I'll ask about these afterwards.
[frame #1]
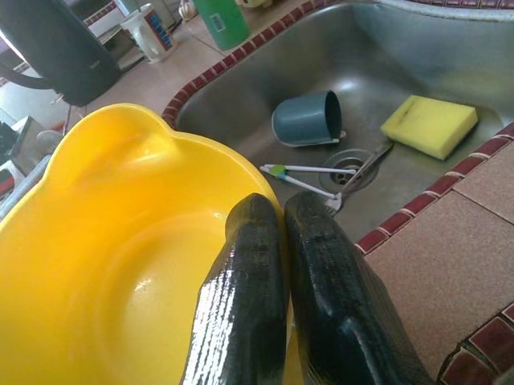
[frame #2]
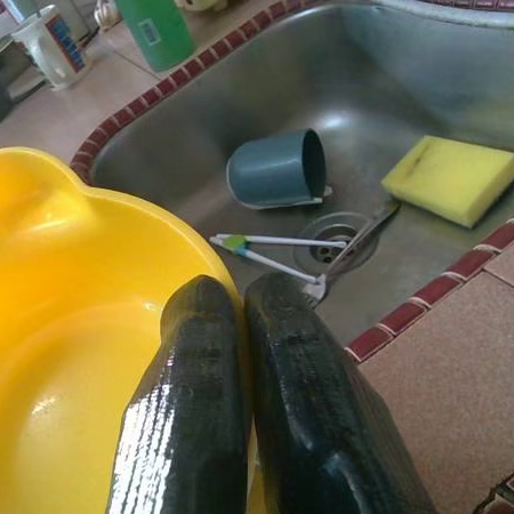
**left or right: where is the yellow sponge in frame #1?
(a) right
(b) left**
(a) right

